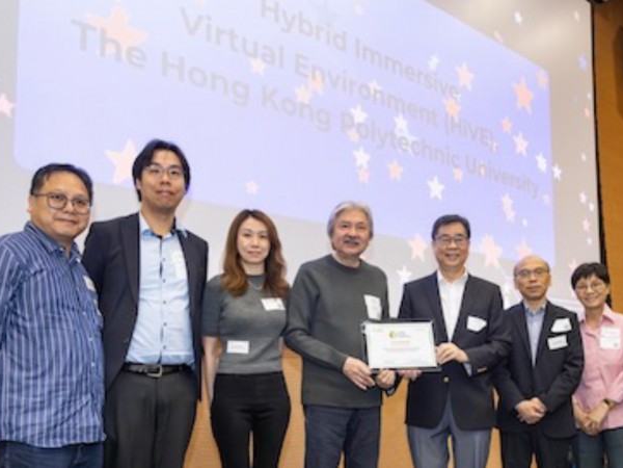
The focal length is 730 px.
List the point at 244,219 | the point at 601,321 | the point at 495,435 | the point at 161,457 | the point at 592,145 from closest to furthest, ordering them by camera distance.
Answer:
the point at 161,457
the point at 244,219
the point at 601,321
the point at 495,435
the point at 592,145

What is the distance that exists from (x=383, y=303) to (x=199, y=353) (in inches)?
30.2

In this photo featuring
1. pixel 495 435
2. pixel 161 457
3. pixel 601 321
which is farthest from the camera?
pixel 495 435

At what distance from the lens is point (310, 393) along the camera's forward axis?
251cm

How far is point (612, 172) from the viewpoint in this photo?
5987 mm

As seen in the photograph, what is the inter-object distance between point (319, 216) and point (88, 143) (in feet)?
3.81

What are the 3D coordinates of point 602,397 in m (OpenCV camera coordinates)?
(1.22, 0.69, 3.01)

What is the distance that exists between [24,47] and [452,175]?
2397mm

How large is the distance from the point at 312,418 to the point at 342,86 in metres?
1.77

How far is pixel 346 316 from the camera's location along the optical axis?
101 inches

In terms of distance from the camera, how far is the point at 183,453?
7.11ft

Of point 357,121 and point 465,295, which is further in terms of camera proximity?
point 357,121

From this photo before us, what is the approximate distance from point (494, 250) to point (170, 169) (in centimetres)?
256

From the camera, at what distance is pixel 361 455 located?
2.54m

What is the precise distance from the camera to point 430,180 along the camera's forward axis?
398cm

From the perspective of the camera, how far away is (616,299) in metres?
5.80

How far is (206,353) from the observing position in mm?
2455

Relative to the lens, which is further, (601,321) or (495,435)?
(495,435)

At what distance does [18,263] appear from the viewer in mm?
1744

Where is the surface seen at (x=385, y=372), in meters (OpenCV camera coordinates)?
(0.25, 0.47, 2.48)

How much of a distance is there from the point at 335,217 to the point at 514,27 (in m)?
2.95

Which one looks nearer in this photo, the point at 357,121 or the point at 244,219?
the point at 244,219

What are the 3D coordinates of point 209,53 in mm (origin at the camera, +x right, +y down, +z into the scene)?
(-434, -765, 3105)
